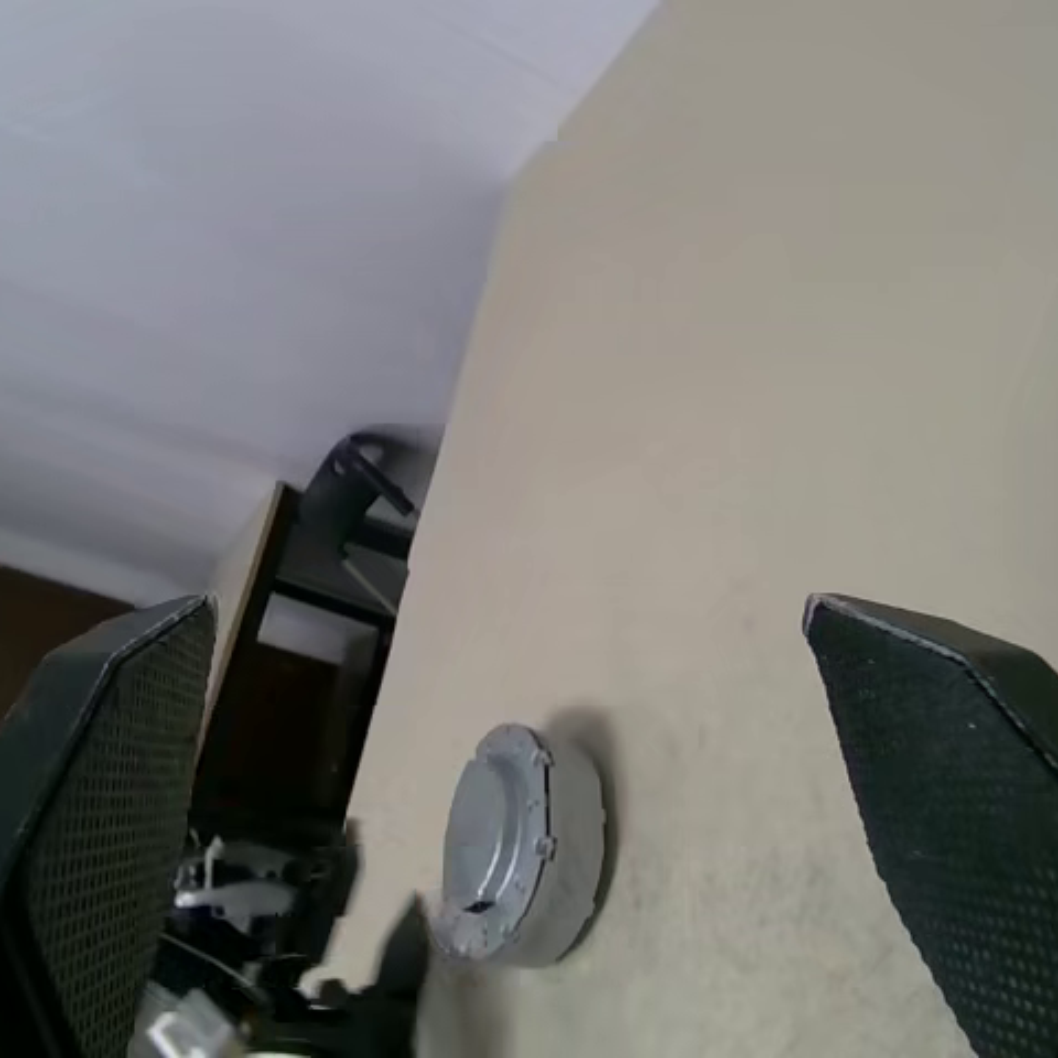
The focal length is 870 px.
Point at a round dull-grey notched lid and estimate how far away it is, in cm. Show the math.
Location: (527, 810)
Edge pixels: (506, 962), (540, 738)
Apparent size = √((540 − 506)² + (962 − 738)²) = 227 px
Real size ≈ 8.2 cm
Depth = focal length × real size / apparent size = 870 × 8.2 / 227 = 31.4 cm
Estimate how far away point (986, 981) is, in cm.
7.0
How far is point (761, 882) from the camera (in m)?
0.249
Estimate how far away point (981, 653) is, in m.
0.074
